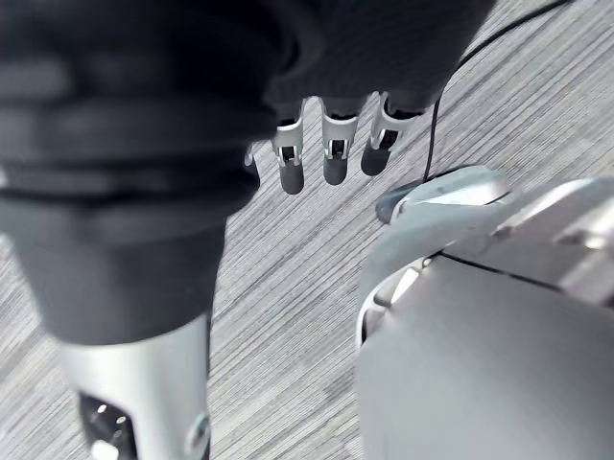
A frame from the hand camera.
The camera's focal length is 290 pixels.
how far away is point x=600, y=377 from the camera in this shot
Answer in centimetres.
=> 8.2 centimetres, roughly.
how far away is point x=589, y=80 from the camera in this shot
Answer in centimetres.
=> 47.3 centimetres, roughly.
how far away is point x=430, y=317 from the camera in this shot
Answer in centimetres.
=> 15.3 centimetres, roughly.
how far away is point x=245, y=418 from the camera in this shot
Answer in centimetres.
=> 67.1 centimetres, roughly.
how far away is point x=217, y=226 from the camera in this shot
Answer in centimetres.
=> 6.4 centimetres, roughly.
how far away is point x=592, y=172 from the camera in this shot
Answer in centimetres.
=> 47.6 centimetres, roughly.
